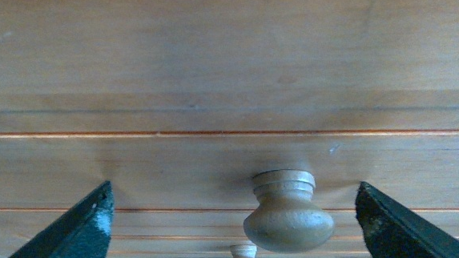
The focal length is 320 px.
[INFO] left or right the knob located at (x=287, y=223): right
